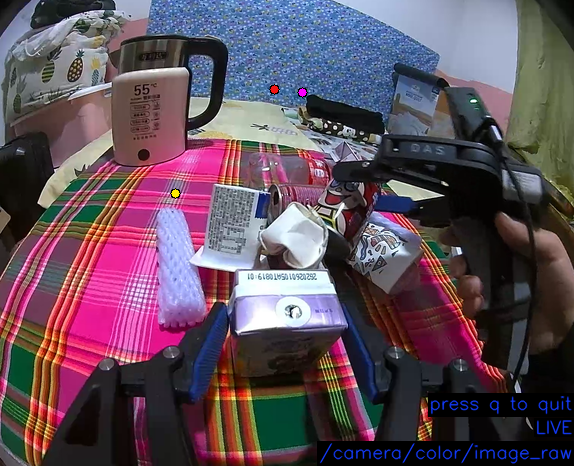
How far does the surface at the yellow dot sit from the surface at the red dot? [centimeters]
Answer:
124.1
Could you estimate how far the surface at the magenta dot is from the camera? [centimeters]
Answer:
124.3
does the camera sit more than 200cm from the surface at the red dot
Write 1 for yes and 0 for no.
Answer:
0
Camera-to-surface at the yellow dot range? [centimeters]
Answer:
26.8
